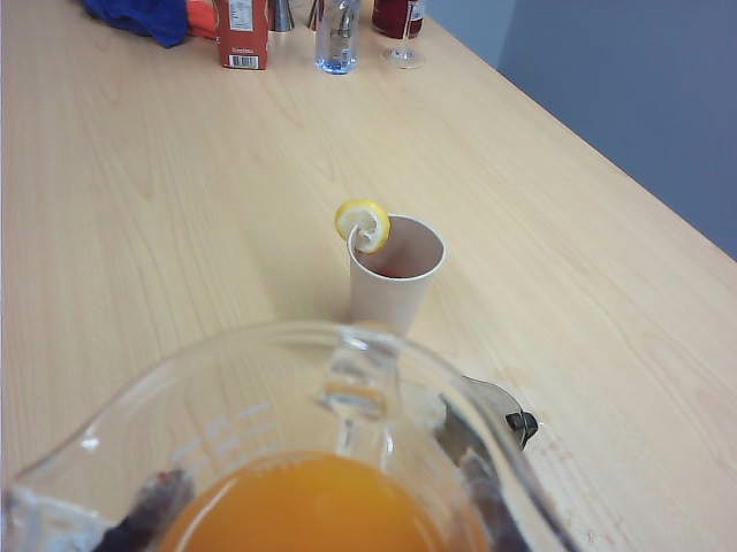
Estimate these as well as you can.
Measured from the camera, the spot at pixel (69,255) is 0.47 meters away.
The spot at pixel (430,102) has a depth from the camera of 0.77 meters.
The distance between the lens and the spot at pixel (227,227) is 0.52 meters.
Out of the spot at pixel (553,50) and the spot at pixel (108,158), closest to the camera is the spot at pixel (108,158).
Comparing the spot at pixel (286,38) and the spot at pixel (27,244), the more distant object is the spot at pixel (286,38).
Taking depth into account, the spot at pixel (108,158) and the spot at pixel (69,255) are 0.15 meters apart.
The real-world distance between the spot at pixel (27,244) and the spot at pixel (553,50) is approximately 2.22 meters.
